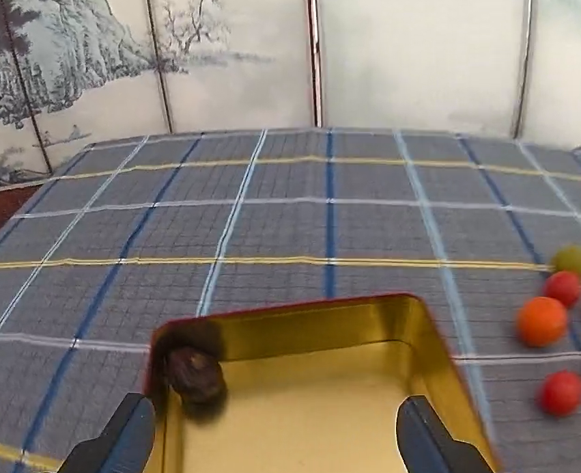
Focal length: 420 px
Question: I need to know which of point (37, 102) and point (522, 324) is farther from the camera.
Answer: Of the pair point (37, 102) and point (522, 324), the one farther out is point (37, 102).

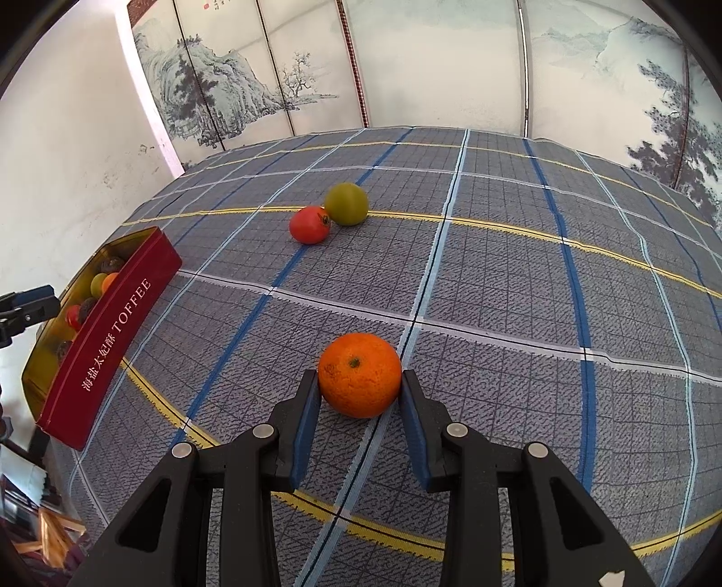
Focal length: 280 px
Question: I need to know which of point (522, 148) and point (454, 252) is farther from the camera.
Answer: Of the pair point (522, 148) and point (454, 252), the one farther out is point (522, 148).

